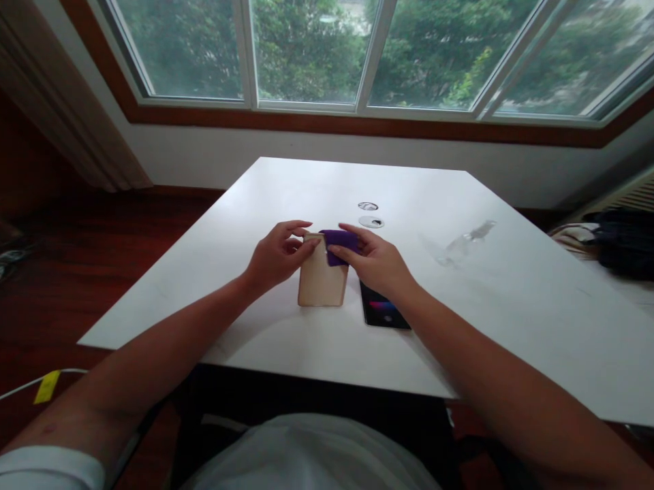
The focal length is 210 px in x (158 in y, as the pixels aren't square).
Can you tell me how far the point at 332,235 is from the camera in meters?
0.326

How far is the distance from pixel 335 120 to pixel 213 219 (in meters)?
1.610

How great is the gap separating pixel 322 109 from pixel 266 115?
0.413m

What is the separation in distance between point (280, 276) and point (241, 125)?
1902mm

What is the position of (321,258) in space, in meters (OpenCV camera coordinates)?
(-0.011, 0.028, 0.336)

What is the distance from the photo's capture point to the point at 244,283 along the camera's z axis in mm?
282

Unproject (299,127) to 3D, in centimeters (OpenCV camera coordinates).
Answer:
(-23.5, -128.6, 173.0)

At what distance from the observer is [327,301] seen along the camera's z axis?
36.6 cm

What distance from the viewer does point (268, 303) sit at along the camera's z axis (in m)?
0.318

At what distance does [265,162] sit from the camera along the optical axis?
35.33 inches

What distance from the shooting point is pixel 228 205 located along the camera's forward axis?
0.592 metres

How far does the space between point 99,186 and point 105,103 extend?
0.969 meters

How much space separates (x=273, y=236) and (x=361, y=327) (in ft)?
0.773

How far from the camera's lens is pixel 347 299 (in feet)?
1.256

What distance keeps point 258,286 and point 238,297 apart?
0.034 m

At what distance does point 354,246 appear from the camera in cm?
33.6

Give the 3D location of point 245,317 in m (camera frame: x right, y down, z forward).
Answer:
(-0.124, 0.146, 0.305)

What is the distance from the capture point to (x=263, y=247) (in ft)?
0.947
